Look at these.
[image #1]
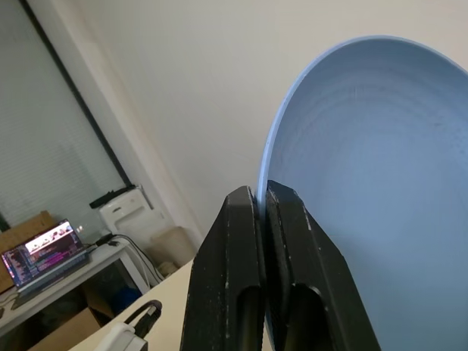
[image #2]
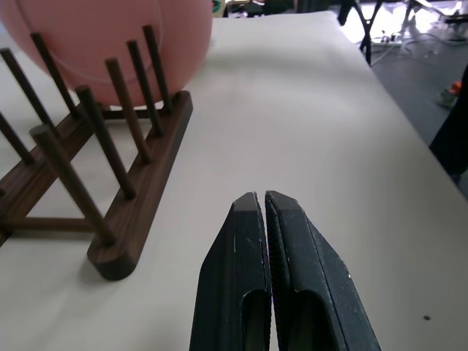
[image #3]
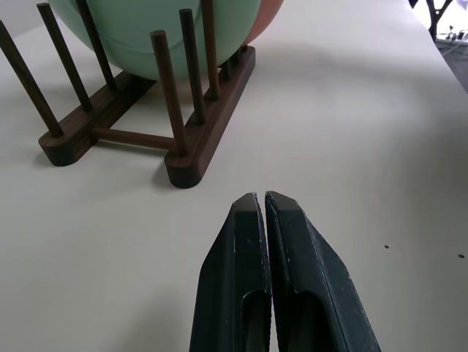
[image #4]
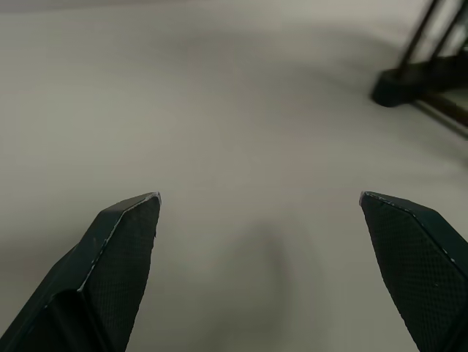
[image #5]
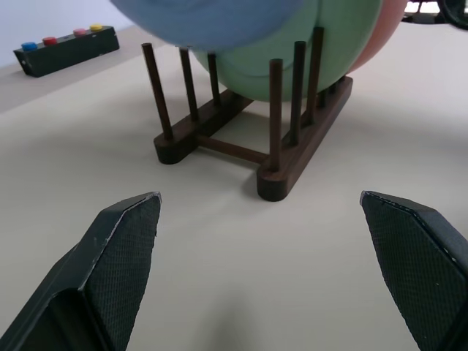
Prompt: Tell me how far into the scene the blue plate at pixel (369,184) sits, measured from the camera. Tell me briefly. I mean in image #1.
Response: Around 0.141 metres.

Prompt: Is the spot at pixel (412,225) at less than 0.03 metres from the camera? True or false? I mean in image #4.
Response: False

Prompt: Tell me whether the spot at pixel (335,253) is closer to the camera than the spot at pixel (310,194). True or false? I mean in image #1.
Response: True

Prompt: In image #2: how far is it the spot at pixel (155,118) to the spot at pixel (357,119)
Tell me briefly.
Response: roughly 0.192 metres

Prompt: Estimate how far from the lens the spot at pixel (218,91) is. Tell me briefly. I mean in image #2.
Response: The spot at pixel (218,91) sits about 0.352 metres away.

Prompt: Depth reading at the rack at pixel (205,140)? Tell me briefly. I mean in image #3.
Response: 0.212 metres or so.

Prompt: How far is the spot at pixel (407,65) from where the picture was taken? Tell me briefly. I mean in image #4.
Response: Around 0.240 metres.

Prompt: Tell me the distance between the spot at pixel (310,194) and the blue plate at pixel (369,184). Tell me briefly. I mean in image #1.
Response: Around 0.035 metres, point to point.

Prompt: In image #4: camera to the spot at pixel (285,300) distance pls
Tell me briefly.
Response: Depth: 0.116 metres.

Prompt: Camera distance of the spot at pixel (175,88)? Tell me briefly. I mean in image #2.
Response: About 0.295 metres from the camera.

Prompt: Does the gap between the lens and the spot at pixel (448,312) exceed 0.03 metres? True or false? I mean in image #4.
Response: True

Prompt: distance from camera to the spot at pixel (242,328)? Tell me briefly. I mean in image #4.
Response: Approximately 0.104 metres.

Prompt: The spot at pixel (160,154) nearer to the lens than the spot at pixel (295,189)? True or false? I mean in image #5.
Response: False

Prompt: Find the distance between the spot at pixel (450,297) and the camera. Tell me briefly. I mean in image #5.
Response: 0.060 metres from the camera.

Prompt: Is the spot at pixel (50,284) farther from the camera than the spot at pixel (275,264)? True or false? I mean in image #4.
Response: False

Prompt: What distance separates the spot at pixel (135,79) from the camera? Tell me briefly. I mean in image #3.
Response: Depth: 0.297 metres.

